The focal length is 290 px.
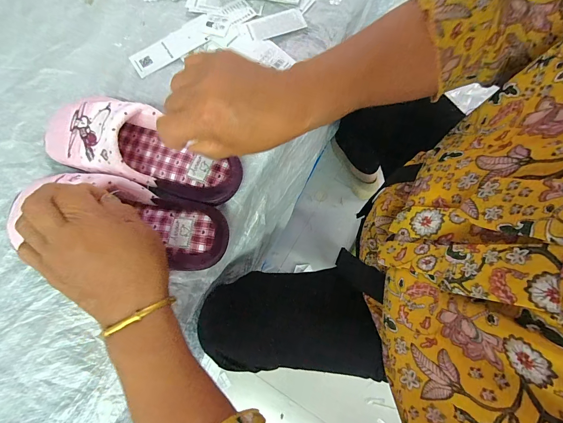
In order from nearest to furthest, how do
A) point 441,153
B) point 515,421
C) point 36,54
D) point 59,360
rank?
point 515,421
point 441,153
point 59,360
point 36,54

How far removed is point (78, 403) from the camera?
297mm

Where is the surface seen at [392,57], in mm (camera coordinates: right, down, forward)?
(96, -132, 254)

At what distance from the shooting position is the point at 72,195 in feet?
0.800

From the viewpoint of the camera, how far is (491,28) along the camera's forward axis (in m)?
0.232

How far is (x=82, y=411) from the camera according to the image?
29.4cm

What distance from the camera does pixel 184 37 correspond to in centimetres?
42.3

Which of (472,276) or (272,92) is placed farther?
(272,92)

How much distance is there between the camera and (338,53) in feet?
0.848

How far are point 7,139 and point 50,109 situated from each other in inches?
2.54

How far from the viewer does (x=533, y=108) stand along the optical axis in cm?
20.3

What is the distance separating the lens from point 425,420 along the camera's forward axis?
0.181 metres

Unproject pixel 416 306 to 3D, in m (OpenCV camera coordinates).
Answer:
(0.106, 0.075, 0.232)

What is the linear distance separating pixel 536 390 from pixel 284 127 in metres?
0.226

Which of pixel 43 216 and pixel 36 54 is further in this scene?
pixel 36 54

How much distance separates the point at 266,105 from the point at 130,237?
0.155 m

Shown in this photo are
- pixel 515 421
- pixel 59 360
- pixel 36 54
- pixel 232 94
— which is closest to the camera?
pixel 515 421

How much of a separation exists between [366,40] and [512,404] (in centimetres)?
26.9

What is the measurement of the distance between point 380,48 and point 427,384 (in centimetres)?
25.9

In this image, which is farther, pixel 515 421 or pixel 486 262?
pixel 486 262

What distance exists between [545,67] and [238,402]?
2.702 ft

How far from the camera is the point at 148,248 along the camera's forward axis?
249mm

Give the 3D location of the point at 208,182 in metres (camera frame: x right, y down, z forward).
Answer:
(-0.083, -0.033, 0.338)
